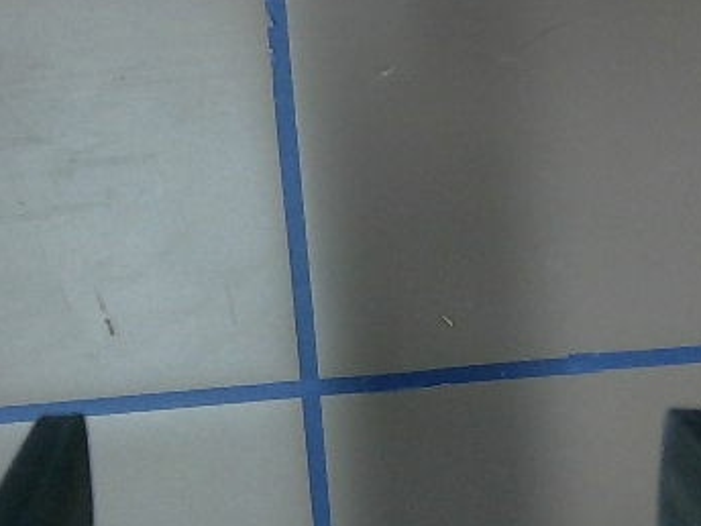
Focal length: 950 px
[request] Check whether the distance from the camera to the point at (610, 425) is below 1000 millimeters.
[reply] yes
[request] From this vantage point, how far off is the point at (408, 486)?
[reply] That's 533 millimeters.
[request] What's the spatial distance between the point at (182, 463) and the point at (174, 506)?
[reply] approx 27 millimeters
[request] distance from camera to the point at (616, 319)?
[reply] Around 509 millimeters.
